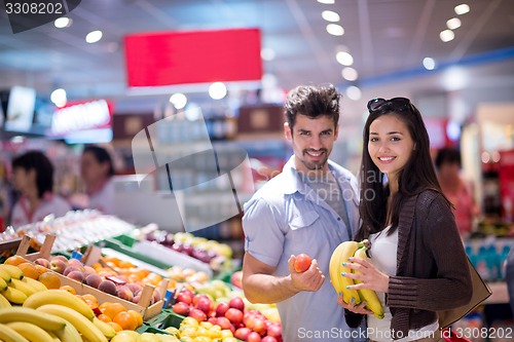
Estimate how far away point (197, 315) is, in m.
3.647
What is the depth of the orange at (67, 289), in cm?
304.0
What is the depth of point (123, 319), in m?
2.947
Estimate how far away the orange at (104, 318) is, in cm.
290.7
